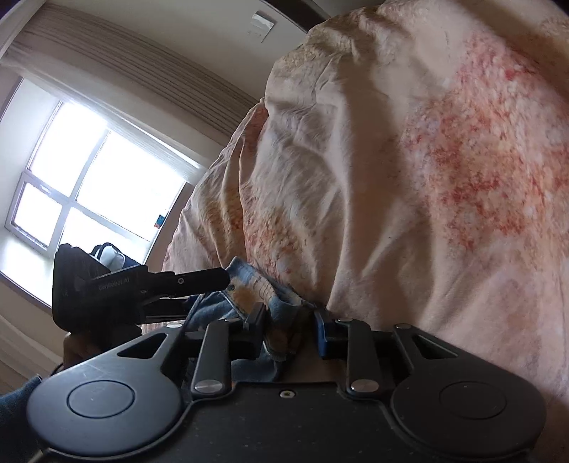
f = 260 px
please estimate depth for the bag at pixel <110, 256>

approximately 1.509 meters

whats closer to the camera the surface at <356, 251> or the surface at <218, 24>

the surface at <356, 251>

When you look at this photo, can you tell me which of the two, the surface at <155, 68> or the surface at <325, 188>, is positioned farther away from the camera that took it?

the surface at <155, 68>

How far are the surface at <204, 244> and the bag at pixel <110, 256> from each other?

approximately 1.611 meters

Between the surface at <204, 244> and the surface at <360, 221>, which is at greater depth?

the surface at <204, 244>

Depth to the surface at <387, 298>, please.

approximately 0.112 meters

